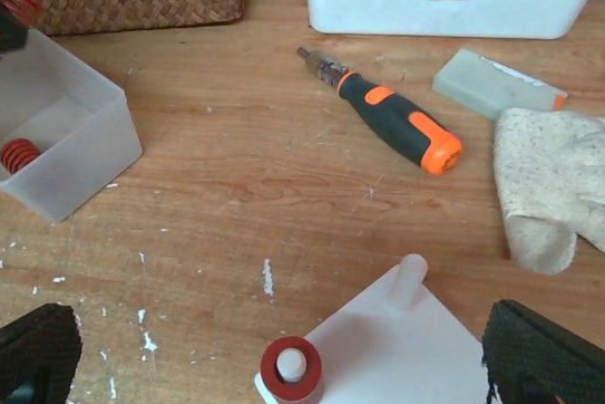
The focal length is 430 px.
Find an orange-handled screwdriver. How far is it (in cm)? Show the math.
Pixel: (387, 113)
Opposite edges: (364, 121), (390, 88)
Apparent size = sqrt((390 - 364)^2 + (121 - 88)^2) = 42 px
True size ≈ 3.4 cm
Distance = focal length * true size / apparent size = 430 * 3.4 / 42 = 34.8 cm
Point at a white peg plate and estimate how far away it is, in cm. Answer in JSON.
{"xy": [426, 387], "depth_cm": 24.1}
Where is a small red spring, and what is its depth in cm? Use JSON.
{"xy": [18, 154], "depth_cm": 35.1}
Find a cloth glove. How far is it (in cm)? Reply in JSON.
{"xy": [565, 181], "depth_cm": 30.4}
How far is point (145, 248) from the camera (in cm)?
32.7
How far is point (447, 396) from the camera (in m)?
0.238
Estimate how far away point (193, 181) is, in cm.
35.8
